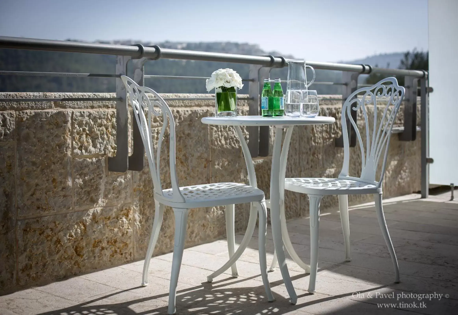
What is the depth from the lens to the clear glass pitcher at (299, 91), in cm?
233.0
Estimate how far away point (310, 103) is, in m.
2.316
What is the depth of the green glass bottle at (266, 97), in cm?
233.0
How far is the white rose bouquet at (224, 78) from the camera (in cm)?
226.8
